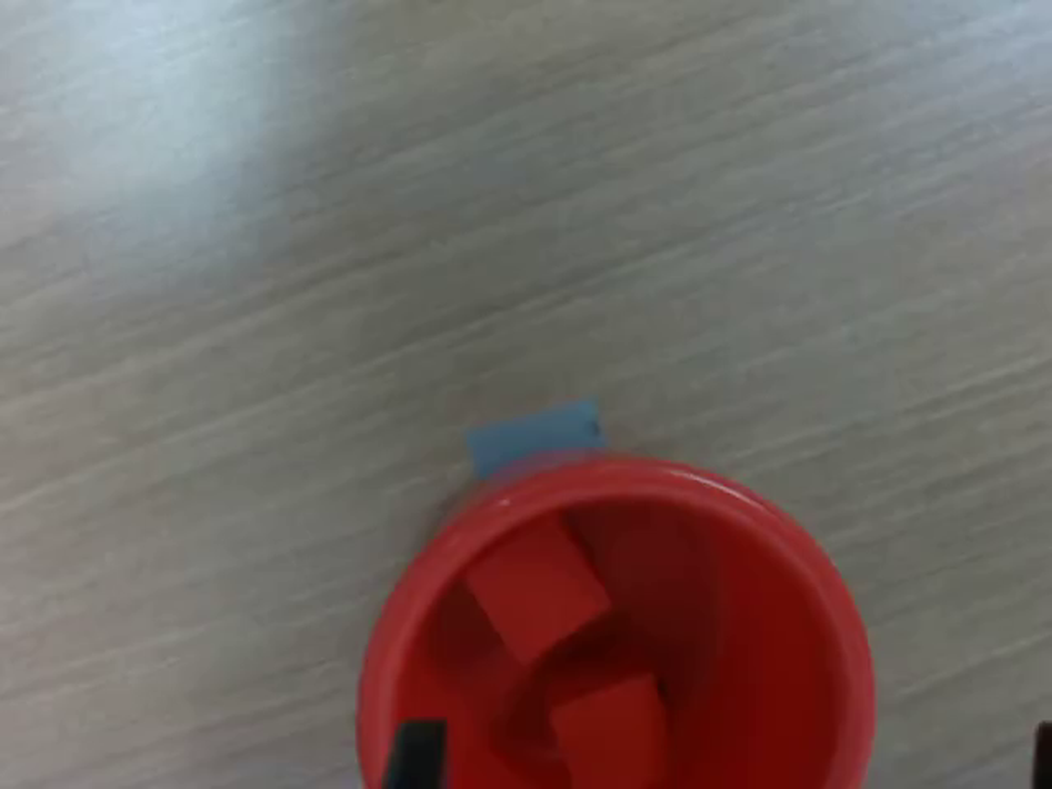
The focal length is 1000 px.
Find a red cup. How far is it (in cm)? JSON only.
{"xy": [615, 623], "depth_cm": 25.3}
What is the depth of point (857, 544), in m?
0.26
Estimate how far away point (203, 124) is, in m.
0.24
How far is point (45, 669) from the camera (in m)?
0.25
